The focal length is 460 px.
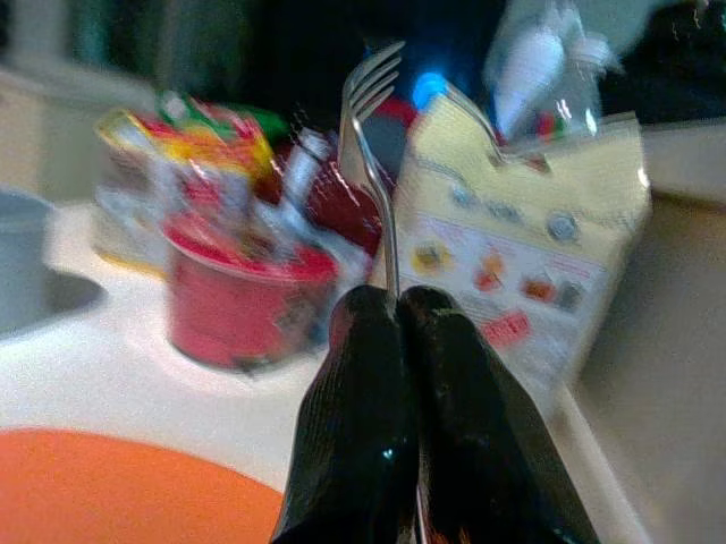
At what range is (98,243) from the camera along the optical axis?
42.8cm

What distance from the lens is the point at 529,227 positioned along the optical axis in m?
0.278

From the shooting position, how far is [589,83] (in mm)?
342

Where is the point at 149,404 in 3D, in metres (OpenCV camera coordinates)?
(-0.126, 0.082, 0.270)

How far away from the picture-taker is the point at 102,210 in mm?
419

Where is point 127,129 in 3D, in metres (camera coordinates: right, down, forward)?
(-0.219, -0.127, 0.425)

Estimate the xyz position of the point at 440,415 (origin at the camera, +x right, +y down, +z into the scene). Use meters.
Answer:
(0.010, 0.020, 0.060)

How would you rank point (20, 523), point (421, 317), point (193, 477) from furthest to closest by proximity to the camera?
point (193, 477), point (20, 523), point (421, 317)

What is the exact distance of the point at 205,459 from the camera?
23.9 centimetres

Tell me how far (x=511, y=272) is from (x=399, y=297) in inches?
8.01

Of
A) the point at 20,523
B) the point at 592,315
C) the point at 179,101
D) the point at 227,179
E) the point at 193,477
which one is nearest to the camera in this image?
the point at 20,523

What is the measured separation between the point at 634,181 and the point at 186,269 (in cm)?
29.4

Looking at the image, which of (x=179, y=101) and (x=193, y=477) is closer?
(x=193, y=477)

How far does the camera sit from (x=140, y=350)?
1.044 ft

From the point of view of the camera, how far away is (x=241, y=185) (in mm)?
410

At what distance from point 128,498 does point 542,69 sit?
51.0 cm

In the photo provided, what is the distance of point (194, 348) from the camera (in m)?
0.317

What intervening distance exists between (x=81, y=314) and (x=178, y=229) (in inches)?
3.97

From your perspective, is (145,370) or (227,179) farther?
(227,179)

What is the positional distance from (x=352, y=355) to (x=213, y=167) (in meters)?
0.376

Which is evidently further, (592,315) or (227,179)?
(227,179)

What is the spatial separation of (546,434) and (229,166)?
392mm

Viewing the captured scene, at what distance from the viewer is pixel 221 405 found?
0.944 ft
